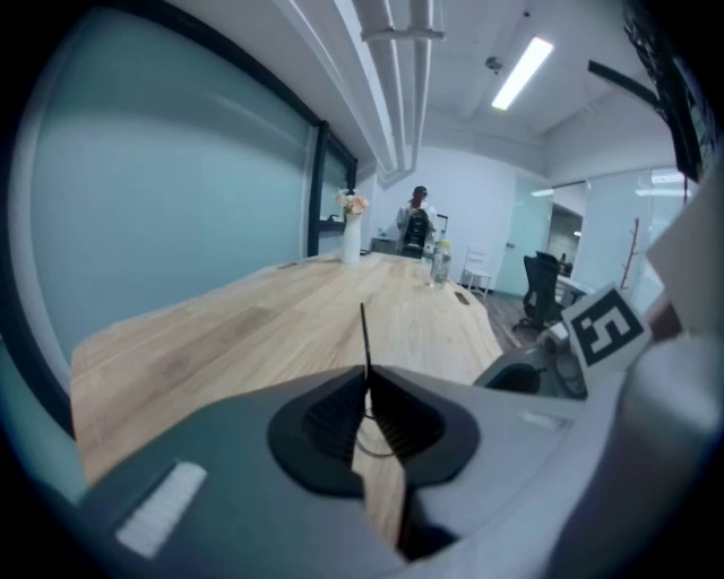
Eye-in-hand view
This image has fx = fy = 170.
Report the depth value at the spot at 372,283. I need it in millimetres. 580
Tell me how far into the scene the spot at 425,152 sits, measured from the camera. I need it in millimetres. 2567
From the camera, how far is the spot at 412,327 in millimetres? 341
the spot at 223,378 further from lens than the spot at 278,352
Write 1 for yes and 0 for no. 0
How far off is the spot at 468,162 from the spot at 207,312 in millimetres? 3879
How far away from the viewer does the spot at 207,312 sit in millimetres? 285
